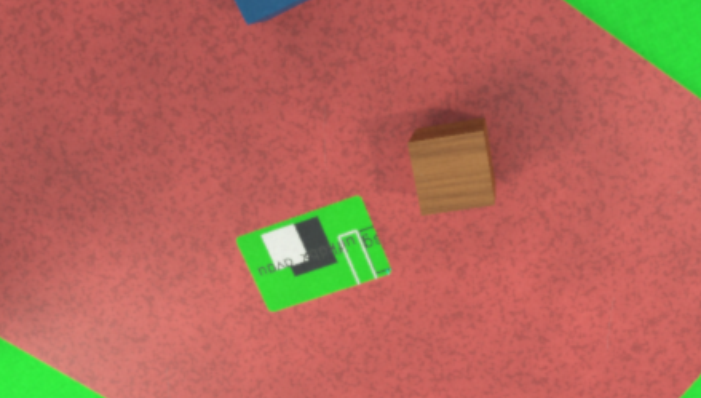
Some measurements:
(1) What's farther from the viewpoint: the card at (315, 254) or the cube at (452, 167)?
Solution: the card
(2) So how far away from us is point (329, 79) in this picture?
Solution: roughly 48.0 centimetres
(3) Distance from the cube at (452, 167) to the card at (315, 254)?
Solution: roughly 11.9 centimetres
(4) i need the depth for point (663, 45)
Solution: roughly 44.1 centimetres
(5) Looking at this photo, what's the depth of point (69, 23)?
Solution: roughly 50.0 centimetres
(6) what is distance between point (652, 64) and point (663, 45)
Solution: roughly 1.2 centimetres
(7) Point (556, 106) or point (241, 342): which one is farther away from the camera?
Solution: point (241, 342)
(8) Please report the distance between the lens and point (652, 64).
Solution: roughly 44.3 centimetres
